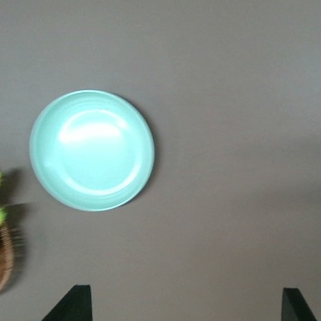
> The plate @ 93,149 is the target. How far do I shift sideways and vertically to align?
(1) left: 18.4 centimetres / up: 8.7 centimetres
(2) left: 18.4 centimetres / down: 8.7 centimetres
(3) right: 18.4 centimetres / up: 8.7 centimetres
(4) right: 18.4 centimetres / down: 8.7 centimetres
1
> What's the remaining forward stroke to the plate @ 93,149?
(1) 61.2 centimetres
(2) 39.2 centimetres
2
